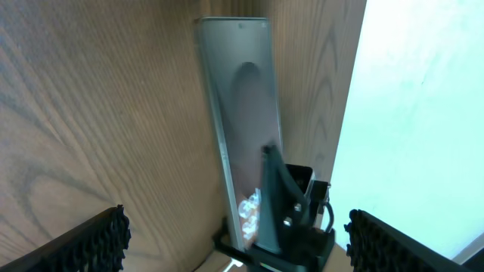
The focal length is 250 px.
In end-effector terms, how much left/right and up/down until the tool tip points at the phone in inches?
left: 0 inches; up: 2 inches
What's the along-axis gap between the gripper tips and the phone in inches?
3 inches
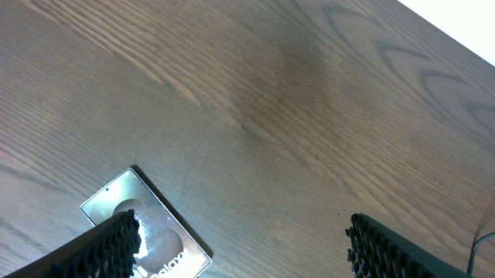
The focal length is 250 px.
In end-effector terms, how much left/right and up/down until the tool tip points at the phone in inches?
left: 4 inches; down: 8 inches
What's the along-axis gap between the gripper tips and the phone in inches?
6 inches
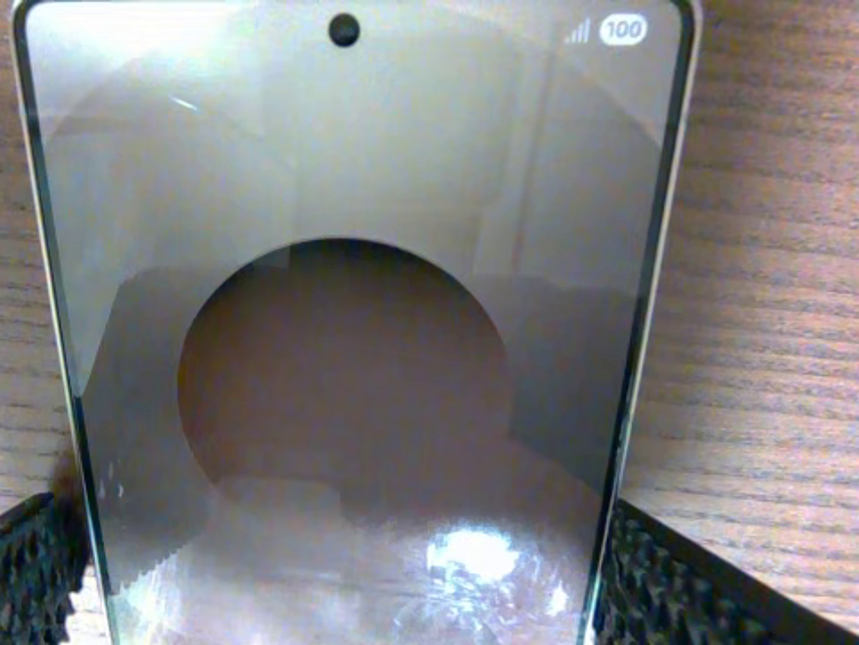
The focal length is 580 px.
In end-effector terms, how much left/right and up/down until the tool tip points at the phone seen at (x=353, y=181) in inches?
right: 0 inches; up: 2 inches
